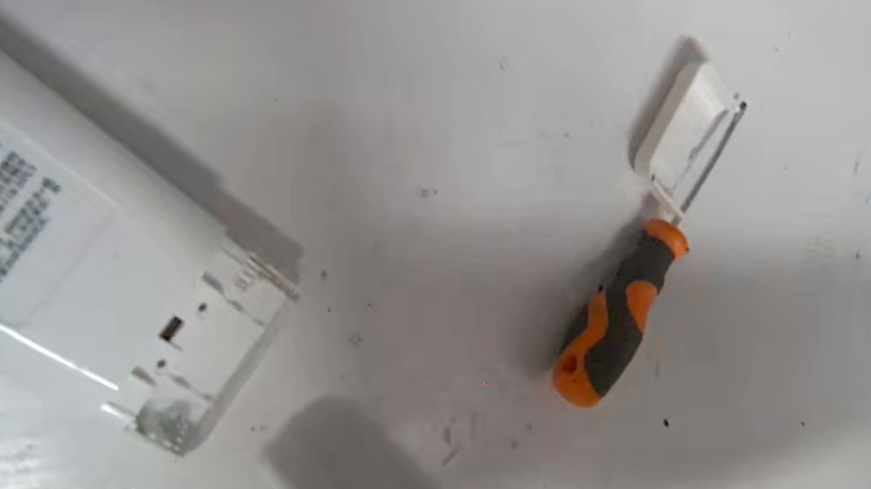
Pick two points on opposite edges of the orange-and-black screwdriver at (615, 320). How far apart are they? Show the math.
Physical span ≈ 8.1 cm
Edge pixels: (564, 398), (678, 227)
Span in the image = √((678 - 564)² + (398 - 227)²) = 206 px
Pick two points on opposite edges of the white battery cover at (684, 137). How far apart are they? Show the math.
Physical span ≈ 5.9 cm
Edge pixels: (650, 195), (721, 75)
Span in the image = √((721 - 650)² + (195 - 75)²) = 139 px
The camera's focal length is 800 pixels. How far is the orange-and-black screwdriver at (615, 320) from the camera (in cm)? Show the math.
Distance = focal length · physical span / span in the image = 800 · 8.1 / 206 = 31.5 cm
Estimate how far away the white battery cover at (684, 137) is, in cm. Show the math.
Distance = focal length · physical span / span in the image = 800 · 5.9 / 139 = 34.0 cm
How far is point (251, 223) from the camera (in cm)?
22.3
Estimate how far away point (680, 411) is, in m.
0.395
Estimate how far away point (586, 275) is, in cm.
32.5
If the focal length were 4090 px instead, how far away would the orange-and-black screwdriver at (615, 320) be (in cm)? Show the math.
Distance = focal length · physical span / span in the image = 4090 · 8.1 / 206 = 160.8 cm
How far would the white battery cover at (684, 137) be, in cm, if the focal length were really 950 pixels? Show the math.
Distance = focal length · physical span / span in the image = 950 · 5.9 / 139 = 40.3 cm
